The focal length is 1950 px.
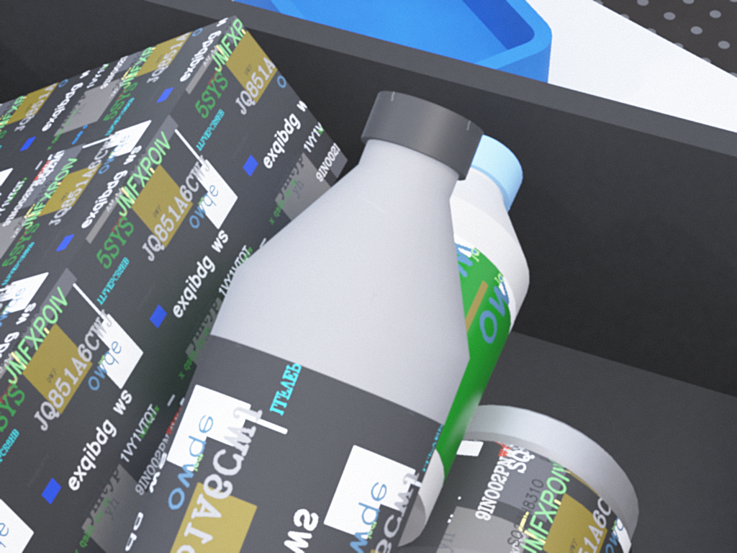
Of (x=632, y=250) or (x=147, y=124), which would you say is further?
(x=632, y=250)

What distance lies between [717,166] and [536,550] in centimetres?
14.6

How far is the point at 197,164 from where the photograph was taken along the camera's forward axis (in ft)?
1.976

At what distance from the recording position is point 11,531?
0.523 m

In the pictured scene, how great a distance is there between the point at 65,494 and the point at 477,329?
131 millimetres

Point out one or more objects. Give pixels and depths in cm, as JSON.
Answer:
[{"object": "bottle", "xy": [328, 362], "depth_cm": 47.9}]

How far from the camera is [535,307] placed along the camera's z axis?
0.717 meters

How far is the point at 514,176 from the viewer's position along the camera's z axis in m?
0.633

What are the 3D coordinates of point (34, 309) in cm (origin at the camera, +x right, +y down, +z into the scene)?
(-9.4, 0.9, 54.6)

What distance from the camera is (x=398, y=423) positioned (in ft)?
1.591

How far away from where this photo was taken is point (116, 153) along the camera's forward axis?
0.599 metres

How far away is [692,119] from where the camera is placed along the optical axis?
0.813 metres

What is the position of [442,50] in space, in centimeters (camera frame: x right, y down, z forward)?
(3.2, -9.7, 83.7)

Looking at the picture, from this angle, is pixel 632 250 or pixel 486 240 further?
pixel 632 250

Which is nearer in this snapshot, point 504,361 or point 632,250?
point 632,250

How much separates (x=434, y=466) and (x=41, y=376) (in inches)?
4.50

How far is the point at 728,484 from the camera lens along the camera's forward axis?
0.685 metres

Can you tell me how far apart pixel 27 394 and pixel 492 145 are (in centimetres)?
18.0
